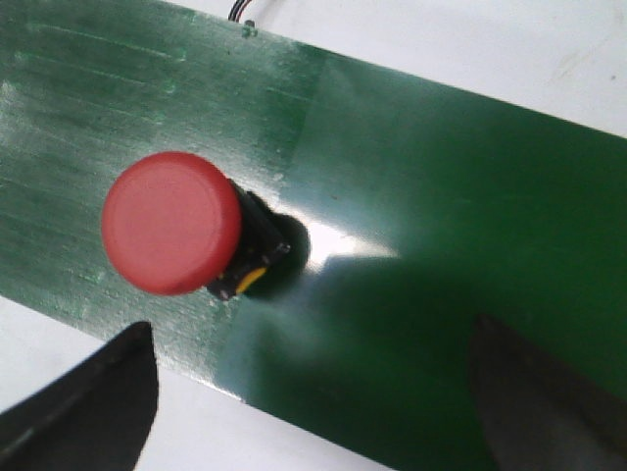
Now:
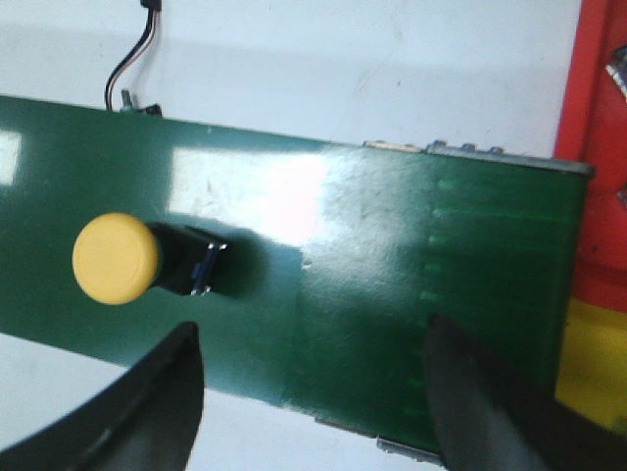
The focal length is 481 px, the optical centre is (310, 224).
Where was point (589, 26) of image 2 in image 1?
out of view
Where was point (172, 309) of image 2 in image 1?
[324, 321]
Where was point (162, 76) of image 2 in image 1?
[298, 13]
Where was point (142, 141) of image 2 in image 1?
[313, 82]
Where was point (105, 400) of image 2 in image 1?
on the gripper
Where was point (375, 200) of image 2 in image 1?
out of view
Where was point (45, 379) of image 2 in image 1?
hidden
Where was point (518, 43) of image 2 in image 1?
out of view
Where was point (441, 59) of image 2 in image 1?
out of view
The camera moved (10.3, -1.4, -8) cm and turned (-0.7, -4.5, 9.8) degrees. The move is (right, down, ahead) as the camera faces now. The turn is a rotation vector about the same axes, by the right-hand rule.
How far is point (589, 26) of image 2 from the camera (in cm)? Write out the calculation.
Match in image 1: out of view, so can't triangulate
Estimated depth ≈ 26.9 cm
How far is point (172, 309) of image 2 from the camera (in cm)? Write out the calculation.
Match in image 1: (324, 321)
Lens distortion: small
Corrected for the turn = (324, 321) rotated by (0.7, 4.5, -9.8) degrees = (378, 309)
Disparity in x = 378 − 172 = 206 px
Pixels from centre = 378 − 310 = 68 px
Depth = (focal length × move right − pixels from centre × move ahead) / disparity = (481 × 10.3 − 68 × (-8)) / 206 = (4954.3 − (-544)) / 206 = 5498.3 / 206 = 26.7 cm
